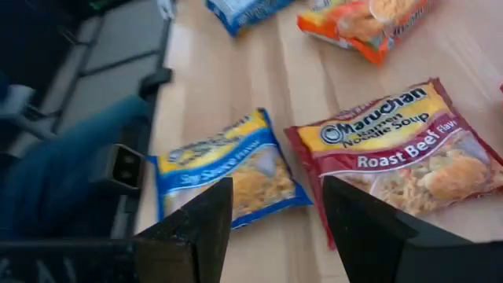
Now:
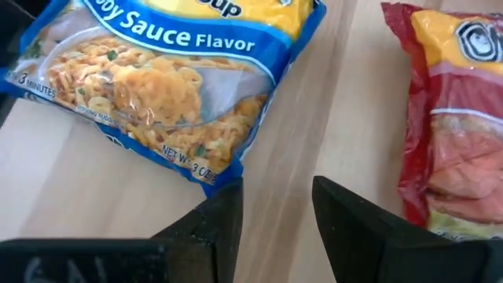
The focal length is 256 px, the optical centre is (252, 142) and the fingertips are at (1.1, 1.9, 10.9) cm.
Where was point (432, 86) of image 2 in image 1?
[316, 164]
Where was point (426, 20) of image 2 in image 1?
[303, 133]
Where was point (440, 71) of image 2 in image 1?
[316, 156]
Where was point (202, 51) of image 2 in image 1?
[244, 158]
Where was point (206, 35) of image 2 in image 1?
[239, 153]
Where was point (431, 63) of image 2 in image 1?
[312, 153]
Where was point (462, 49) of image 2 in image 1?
[323, 141]
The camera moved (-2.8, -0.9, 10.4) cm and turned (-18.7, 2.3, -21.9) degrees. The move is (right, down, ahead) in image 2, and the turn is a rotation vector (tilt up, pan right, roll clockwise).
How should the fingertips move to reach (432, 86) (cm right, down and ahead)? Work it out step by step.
Match in image 1: (316, 164)
Lens distortion: small
With the camera's turn undone = (316, 164) rotated by (18.7, -2.3, 21.9) degrees = (309, 102)
Parallax in x = 309 − 432 = -123 px
Pixels from centre = 309 − 252 = 57 px
Depth = (focal length × move right − pixels from centre × move ahead) / parallax = (256 × (-2.8) − 57 × 10.4) / (-123) = (-716.8 − 592.8) / (-123) = -1309.6 / (-123) = 10.6 cm
Right of the camera = (x − centre x) × depth / focal length = (432 − 252) × 10.6 / 256 = 7.5 cm
Down from the camera = (y − centre y) × depth / focal length = (86 − 142) × 10.6 / 256 = -2.3 cm
Offset = (right, down, depth) − fingertips = (7.5, -2.3, 10.6) − (1.1, 1.9, 10.9) = (6.4, -4.2, -0.3) cm
Between the fingers? no
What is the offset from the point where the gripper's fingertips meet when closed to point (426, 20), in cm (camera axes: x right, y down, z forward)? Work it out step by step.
Match in image 1: (303, 133)
Lens distortion: small
With the camera's turn undone = (303, 133) rotated by (18.7, -2.3, 21.9) degrees = (311, 67)
Parallax in x = 311 − 426 = -115 px
Pixels from centre = 311 − 252 = 59 px
Depth = (focal length × move right − pixels from centre × move ahead) / parallax = (256 × (-2.8) − 59 × 10.4) / (-115) = (-716.8 − 613.6) / (-115) = -1330.4 / (-115) = 11.6 cm
Right of the camera = (x − centre x) × depth / focal length = (426 − 252) × 11.6 / 256 = 7.9 cm
Down from the camera = (y − centre y) × depth / focal length = (20 − 142) × 11.6 / 256 = -5.5 cm
Offset = (right, down, depth) − fingertips = (7.9, -5.5, 11.6) − (1.1, 1.9, 10.9) = (6.8, -7.4, 0.7) cm
Between the fingers? no
